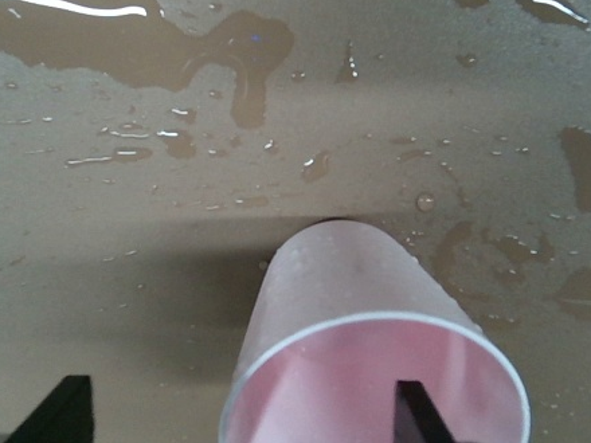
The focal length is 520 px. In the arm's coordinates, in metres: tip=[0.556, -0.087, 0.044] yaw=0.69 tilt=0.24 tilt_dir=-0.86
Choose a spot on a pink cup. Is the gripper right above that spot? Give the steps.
Pink cup: pixel (366, 402)
Where the gripper would land: (244, 409)
Offset right in the image ≈ 0.042 m
Offset up in the image ≈ -0.013 m
Image right, in the arm's axes = (cos(yaw), sin(yaw)) = (cos(0.69), sin(0.69)) = (0.771, 0.637)
Image up, in the arm's axes = (-sin(yaw), cos(yaw)) = (-0.637, 0.771)
Move = offset right × image right + offset up × image up = 0.042 × (0.771, 0.637) + (-0.013) × (-0.637, 0.771) = (0.041, 0.017) m
Target = tip + move = (0.556, -0.087) + (0.041, 0.017) = (0.597, -0.070) m
Length of the move = √(0.041² + 0.017²) = 0.044 m
Lined up (within 0.02 m)? 0.044 ≥ 0.02, so no
